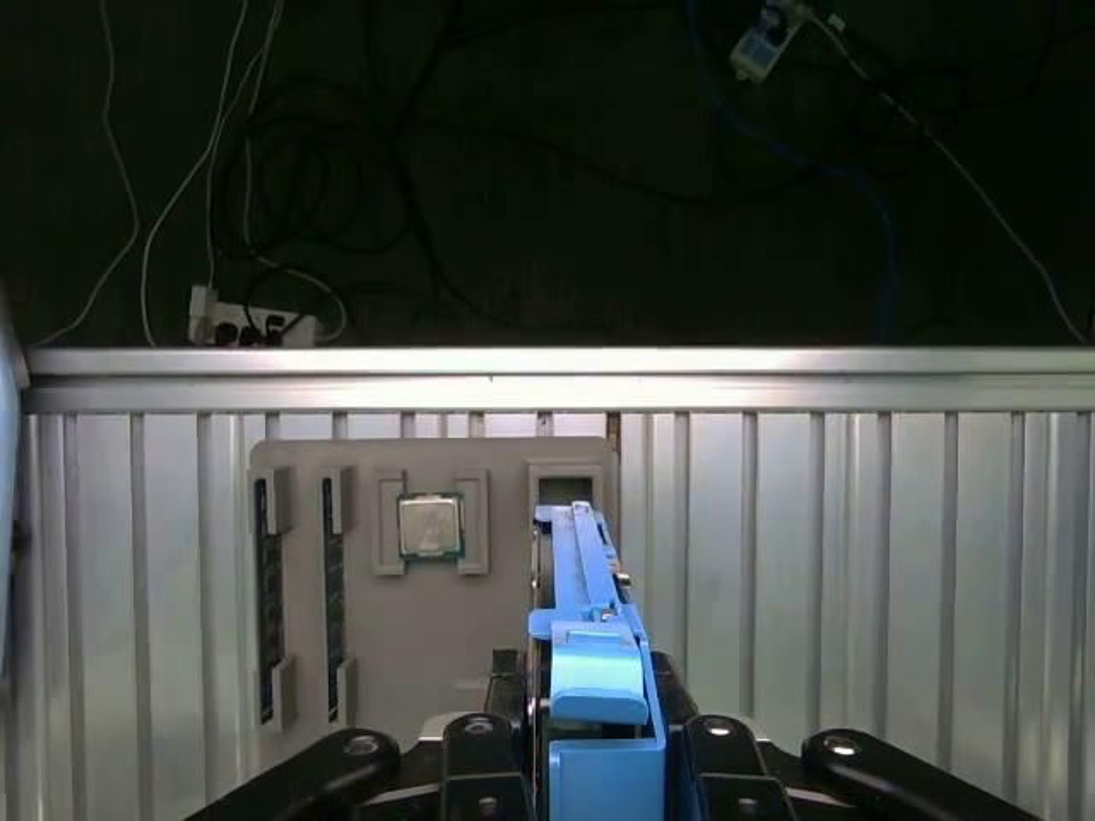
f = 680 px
1. Tell me how far it is between the processor at (430, 529) and the grey parts tray at (310, 488). In m, please. Reply in plain English.
The direct distance between the processor and the grey parts tray works out to 0.074 m.
2. Give me the depth of the power strip. In m, please. Reply in plain English.
The z-distance from the camera to the power strip is 1.199 m.
3. What would you say the width of the processor is? In m, please. Reply in plain English.
The processor is roughly 0.035 m across.
4. Is it the disk or the processor that's farther from the camera? Reply in plain English.
For the disk versus the processor, the deeper object is the processor.
5. Work out how far the grey parts tray is from the camera's viewpoint. In m, please. Reply in plain English.
From the viewpoint of this photo, the grey parts tray is 0.386 m away.
